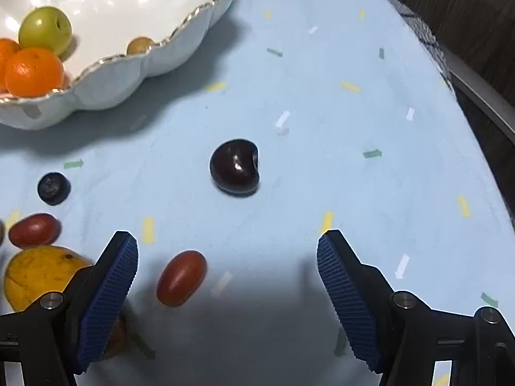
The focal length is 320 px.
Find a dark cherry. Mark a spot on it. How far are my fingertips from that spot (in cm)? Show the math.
Where the fingertips would meet: at (229, 239), depth ~ 12.9 cm
Dark cherry: at (235, 173), depth ~ 16.7 cm
Forward = object depth - fingertip depth = 16.7 - 12.9 = 3.8 cm
Right of the fingertips ~ 0.3 cm
Down from the fingertips ~ -2.5 cm
Straight-line distance = sqrt(forward**2 + right**2 + down**2) = sqrt(3.8**2 + 0.3**2 + (-2.5)**2) = 4.6 cm
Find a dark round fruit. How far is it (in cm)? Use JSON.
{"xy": [54, 187], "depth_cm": 17.5}
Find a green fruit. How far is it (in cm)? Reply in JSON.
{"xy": [45, 26], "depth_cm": 21.6}
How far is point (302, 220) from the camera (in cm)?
16.7
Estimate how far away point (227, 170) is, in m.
0.169
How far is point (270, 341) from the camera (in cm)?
13.1
